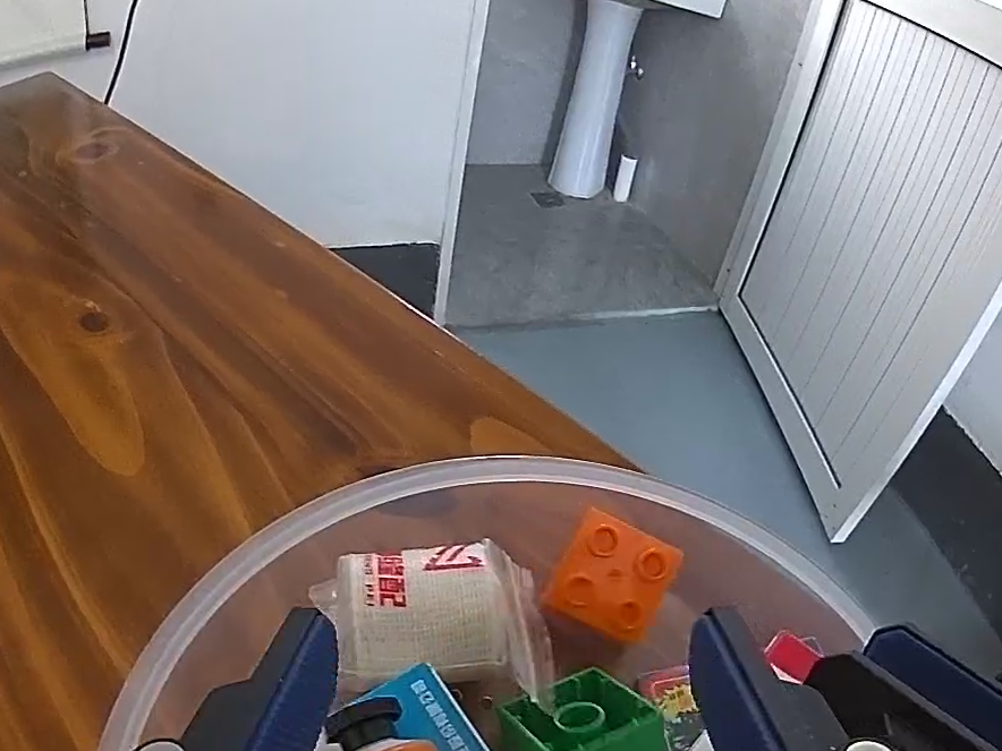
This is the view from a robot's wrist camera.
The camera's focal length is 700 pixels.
Can you tell whether the orange toy brick @ (610, 581) is broader than 2 inches?
=> Nope
Find the distance between the orange toy brick @ (610, 581) and the camera. Answer in inches. Digits only.
=> 7.6
